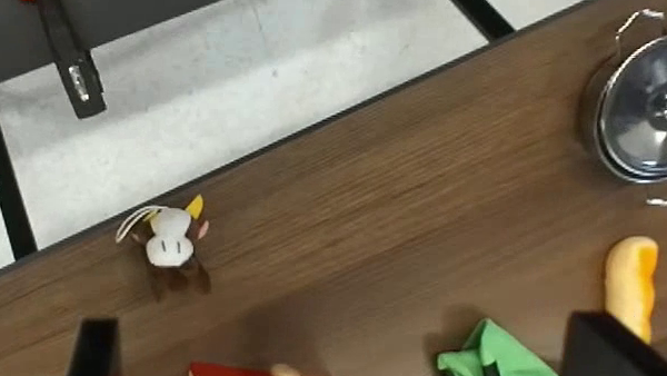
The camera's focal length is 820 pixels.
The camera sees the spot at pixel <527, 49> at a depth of 63 centimetres.
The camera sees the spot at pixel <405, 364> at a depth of 66 centimetres.
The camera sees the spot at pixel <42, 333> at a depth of 57 centimetres.
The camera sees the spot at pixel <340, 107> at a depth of 136 centimetres.
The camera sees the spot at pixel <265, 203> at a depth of 60 centimetres.
